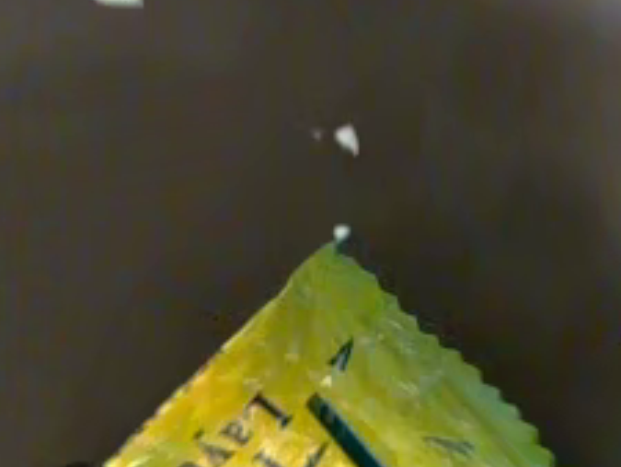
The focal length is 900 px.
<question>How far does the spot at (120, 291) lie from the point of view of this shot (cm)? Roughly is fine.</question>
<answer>Its depth is about 12 cm.</answer>
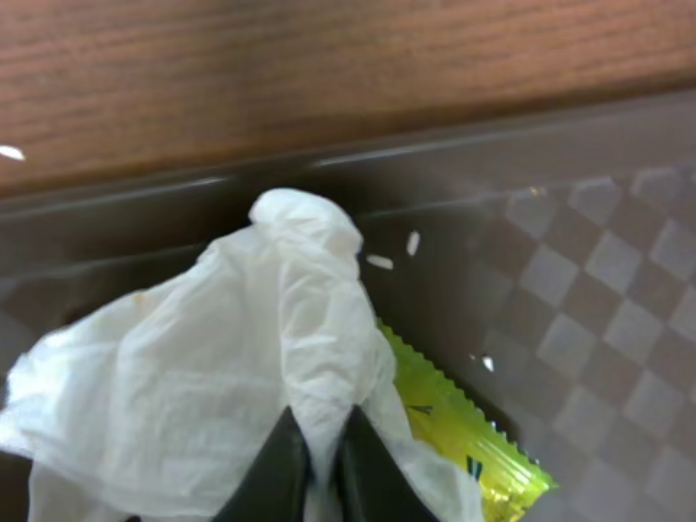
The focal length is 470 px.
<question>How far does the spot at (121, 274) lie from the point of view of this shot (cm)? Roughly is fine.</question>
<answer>Its depth is about 11 cm.</answer>
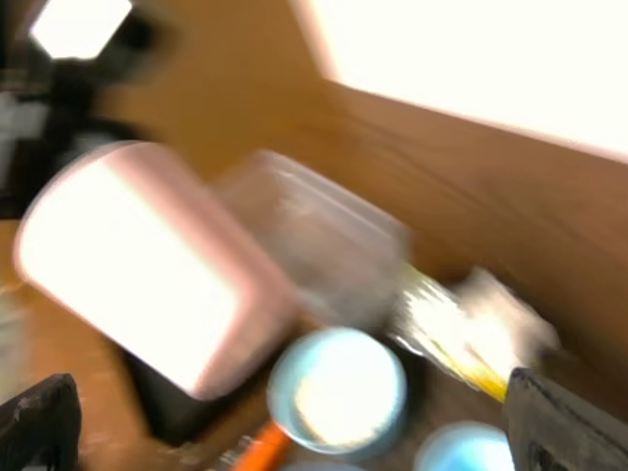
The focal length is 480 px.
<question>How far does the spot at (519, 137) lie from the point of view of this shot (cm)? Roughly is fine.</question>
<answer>Its depth is about 68 cm.</answer>
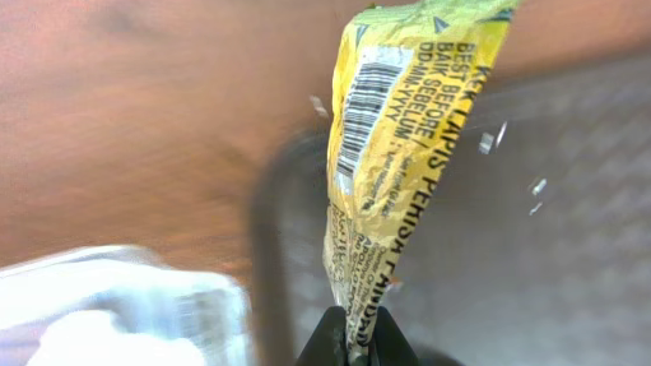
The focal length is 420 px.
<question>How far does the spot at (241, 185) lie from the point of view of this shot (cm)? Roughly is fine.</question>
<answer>Its depth is about 25 cm.</answer>
